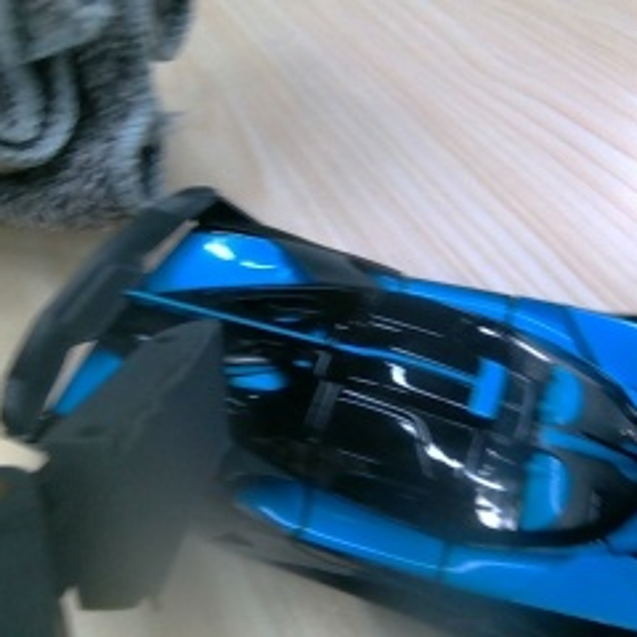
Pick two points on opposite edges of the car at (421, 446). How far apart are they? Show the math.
Real size ≈ 5.1 cm
Edge pixels: (382, 581), (467, 290)
Size in the image = √((467 − 382)² + (581 − 290)²) = 303 px
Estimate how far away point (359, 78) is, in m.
0.223
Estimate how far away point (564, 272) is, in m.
0.157
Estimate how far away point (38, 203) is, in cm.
15.2
